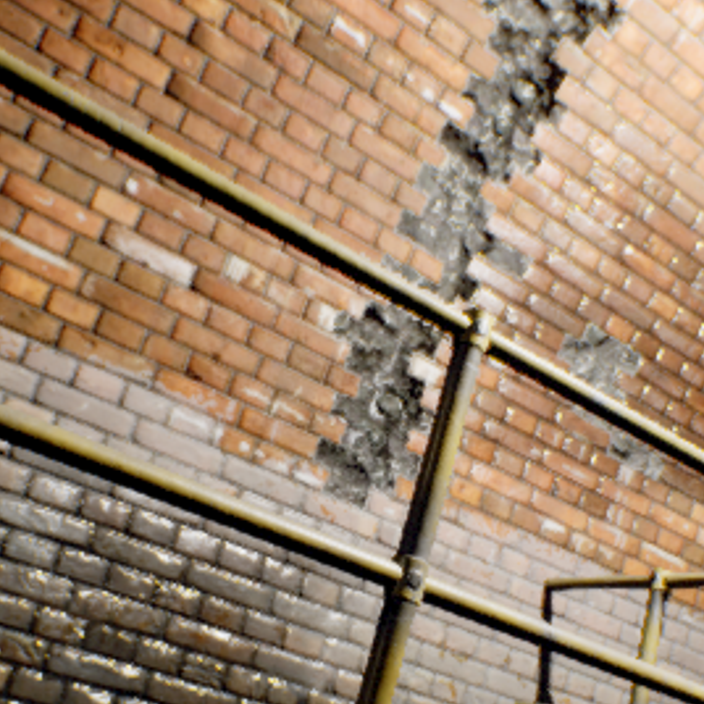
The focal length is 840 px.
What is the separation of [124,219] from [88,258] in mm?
184

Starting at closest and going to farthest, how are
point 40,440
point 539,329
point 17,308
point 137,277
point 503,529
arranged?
point 40,440, point 17,308, point 137,277, point 503,529, point 539,329

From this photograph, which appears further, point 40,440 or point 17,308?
point 17,308

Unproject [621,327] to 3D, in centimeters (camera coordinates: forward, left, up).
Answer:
(364, -116, 8)

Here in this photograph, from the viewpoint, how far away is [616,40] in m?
3.38

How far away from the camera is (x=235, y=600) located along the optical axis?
2693 millimetres

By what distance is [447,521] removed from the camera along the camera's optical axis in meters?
3.14

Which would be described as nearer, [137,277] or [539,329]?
[137,277]

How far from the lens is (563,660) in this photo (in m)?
3.24

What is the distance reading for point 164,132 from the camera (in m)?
2.93

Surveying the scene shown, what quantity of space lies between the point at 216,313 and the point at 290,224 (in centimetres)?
146

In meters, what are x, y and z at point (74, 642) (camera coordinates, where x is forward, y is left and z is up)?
(2.44, 0.83, -0.88)

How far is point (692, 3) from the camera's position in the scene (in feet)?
11.1

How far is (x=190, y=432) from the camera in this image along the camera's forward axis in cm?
277

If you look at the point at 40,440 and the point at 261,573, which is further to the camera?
the point at 261,573

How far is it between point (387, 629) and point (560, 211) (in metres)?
2.48

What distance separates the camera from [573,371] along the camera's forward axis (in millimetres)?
3542

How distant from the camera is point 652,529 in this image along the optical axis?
3.61 m

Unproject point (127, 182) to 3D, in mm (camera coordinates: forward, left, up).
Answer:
(2854, 725, 523)

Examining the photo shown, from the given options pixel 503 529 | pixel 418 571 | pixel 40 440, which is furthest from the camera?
pixel 503 529

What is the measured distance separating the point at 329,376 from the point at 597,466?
129cm

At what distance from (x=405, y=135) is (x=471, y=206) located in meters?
0.37

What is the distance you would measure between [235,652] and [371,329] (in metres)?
1.26
